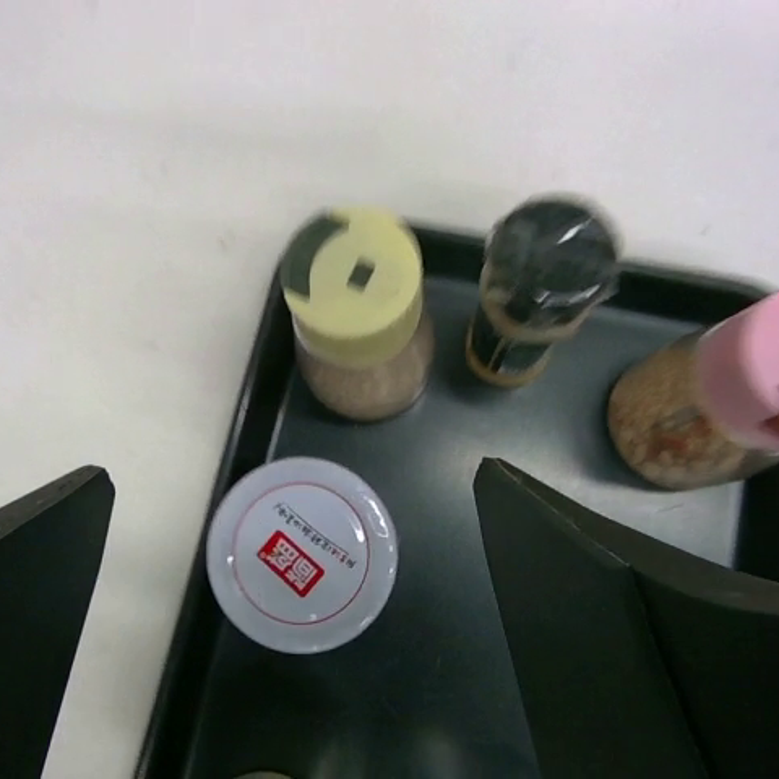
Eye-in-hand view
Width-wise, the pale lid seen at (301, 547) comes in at 6.1 centimetres.
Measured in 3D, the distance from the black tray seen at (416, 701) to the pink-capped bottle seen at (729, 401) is 17.5 centimetres.
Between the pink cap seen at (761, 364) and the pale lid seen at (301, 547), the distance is 14.9 centimetres.
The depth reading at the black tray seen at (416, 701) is 27.6 centimetres.
